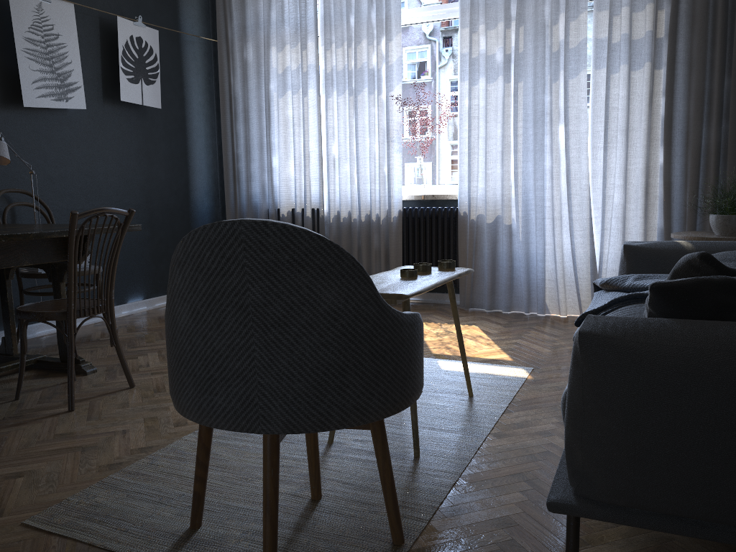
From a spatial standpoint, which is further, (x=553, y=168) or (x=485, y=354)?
(x=553, y=168)

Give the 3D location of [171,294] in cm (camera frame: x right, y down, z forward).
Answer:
(-43, 2, 140)

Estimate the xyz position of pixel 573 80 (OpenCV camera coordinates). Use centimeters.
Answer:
(134, -133, 413)

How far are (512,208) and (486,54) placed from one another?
1055mm

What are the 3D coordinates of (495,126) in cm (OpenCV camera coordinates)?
(88, -110, 441)

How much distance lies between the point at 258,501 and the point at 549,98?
3.42 m

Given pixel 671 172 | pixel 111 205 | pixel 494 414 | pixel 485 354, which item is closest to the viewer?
pixel 494 414

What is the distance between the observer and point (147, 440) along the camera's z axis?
2.27 meters

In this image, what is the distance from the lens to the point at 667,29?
3925mm

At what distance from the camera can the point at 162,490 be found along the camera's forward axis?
1869 mm

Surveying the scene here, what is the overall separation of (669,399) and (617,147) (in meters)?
3.35

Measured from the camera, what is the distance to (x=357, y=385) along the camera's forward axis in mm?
1364

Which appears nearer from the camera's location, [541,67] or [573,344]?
[573,344]

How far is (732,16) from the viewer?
379 centimetres

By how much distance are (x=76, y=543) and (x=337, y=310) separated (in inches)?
37.0

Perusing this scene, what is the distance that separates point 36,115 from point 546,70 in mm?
3281

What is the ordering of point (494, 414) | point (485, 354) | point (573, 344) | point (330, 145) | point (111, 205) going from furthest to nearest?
point (330, 145) → point (111, 205) → point (485, 354) → point (494, 414) → point (573, 344)

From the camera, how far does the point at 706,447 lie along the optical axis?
114cm

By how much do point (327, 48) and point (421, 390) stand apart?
3.87 m

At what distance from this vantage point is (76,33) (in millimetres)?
4104

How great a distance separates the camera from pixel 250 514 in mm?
1716

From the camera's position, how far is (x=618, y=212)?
4185 millimetres

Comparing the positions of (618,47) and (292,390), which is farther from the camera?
(618,47)
